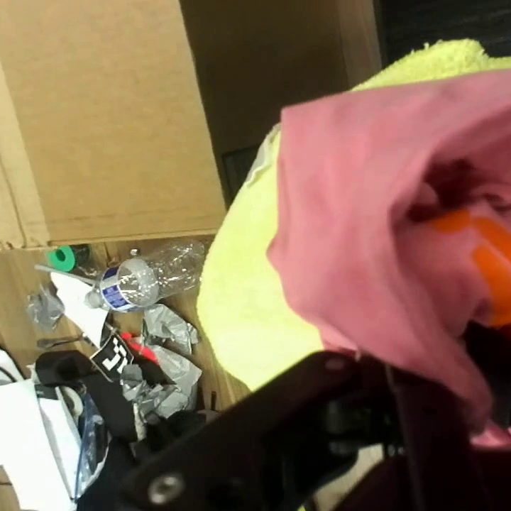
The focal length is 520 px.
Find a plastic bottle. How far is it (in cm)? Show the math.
Pixel: (150, 277)
Edges: (137, 256), (155, 302)
Apparent size = sqrt((155 - 137)^2 + (302 - 256)^2) = 49 px
True size: about 6.5 cm
Depth = focal length * true size / apparent size = 520 * 6.5 / 49 = 69.0 cm
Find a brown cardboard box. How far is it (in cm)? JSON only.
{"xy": [47, 143], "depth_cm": 35.4}
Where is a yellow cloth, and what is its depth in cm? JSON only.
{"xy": [261, 338], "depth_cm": 22.1}
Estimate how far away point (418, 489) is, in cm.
7.4
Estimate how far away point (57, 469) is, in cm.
87.8
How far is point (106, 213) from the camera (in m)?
0.35
